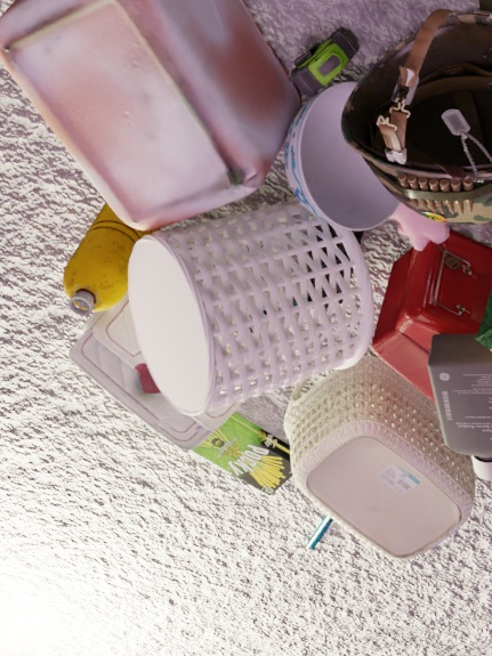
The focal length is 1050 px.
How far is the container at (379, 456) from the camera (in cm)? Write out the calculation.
Edge pixels: (320, 378), (431, 548)
True size: about 24.6 cm
Size in the image = sqrt((431 - 320)^2 + (548 - 378)^2) = 203 px
Depth = focal length * true size / size in the image = 1050 * 24.6 / 203 = 127.2 cm
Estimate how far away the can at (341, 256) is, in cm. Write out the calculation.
Edge pixels: (318, 225), (372, 302)
True size: about 10.3 cm
Size in the image = sqrt((372 - 318)^2 + (302 - 225)^2) = 94 px
Depth = focal length * true size / size in the image = 1050 * 10.3 / 94 = 115.1 cm
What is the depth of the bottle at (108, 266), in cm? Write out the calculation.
Edge pixels: (128, 226), (75, 312)
True size: about 11.0 cm
Size in the image = sqrt((128 - 75)^2 + (312 - 226)^2) = 101 px
Depth = focal length * true size / size in the image = 1050 * 11.0 / 101 = 114.4 cm
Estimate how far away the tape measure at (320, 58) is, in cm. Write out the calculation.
Edge pixels: (298, 89), (353, 33)
True size: about 7.6 cm
Size in the image = sqrt((353 - 298)^2 + (89 - 33)^2) = 78 px
Depth = focal length * true size / size in the image = 1050 * 7.6 / 78 = 102.3 cm
